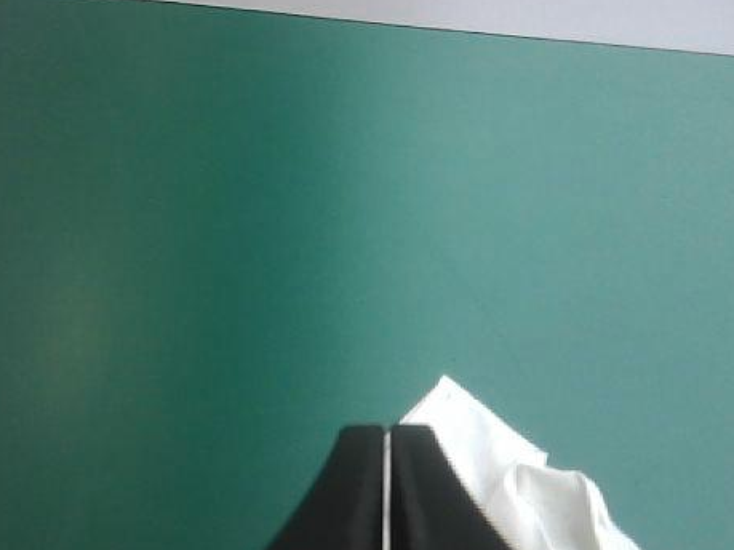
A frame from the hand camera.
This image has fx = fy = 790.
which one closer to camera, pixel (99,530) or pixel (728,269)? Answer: Pixel (99,530) is in front.
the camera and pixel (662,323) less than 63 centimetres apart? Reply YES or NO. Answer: YES
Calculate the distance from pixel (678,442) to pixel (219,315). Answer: It comes to 27.1 centimetres.
